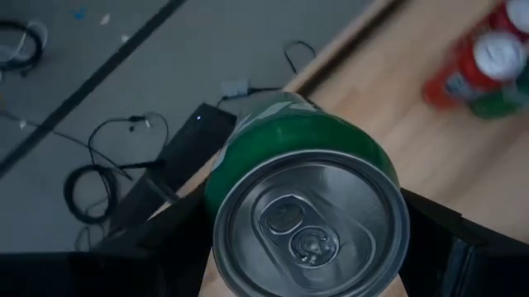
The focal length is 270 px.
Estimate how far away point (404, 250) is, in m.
0.080
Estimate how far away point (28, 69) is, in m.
1.520
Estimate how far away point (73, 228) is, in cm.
135.5
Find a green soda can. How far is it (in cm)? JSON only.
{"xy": [302, 198], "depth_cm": 7.6}
